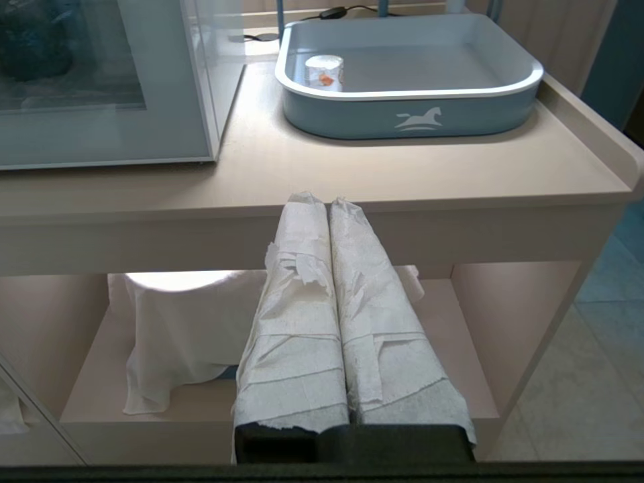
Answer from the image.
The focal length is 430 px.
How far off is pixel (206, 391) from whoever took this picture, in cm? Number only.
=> 82.1
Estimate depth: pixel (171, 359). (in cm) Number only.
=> 77.2
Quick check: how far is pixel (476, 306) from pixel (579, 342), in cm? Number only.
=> 70.2
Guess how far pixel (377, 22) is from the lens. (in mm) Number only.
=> 774
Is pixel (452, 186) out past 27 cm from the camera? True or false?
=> True
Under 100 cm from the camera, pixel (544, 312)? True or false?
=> True
